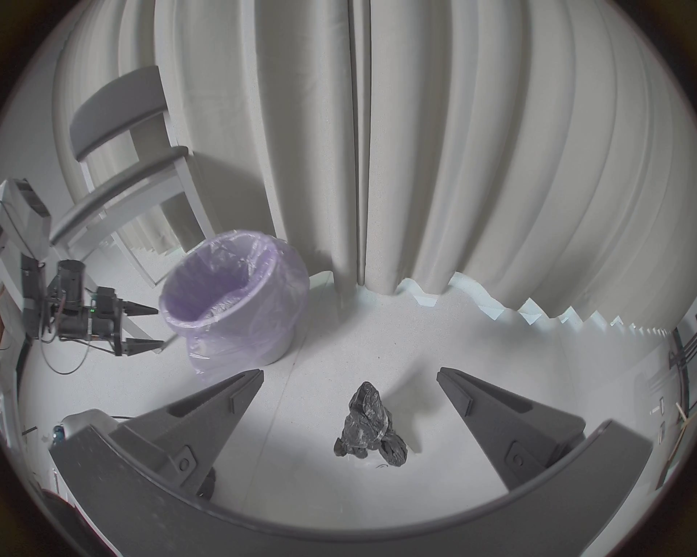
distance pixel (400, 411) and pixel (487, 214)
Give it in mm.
Roughly 495 millimeters.

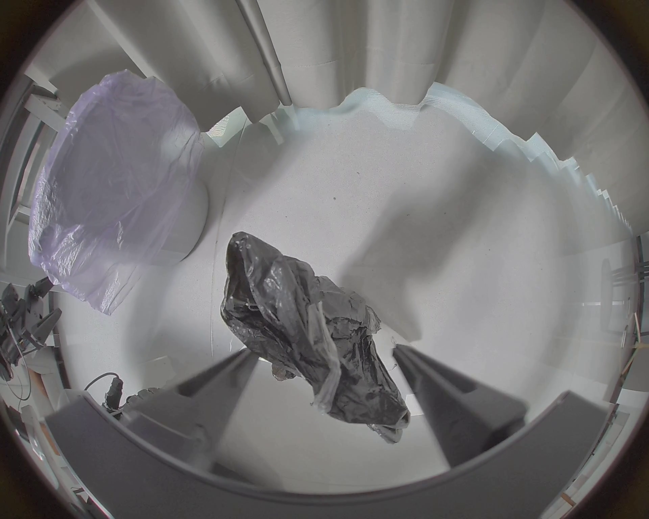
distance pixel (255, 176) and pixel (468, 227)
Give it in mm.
Roughly 346 millimeters.

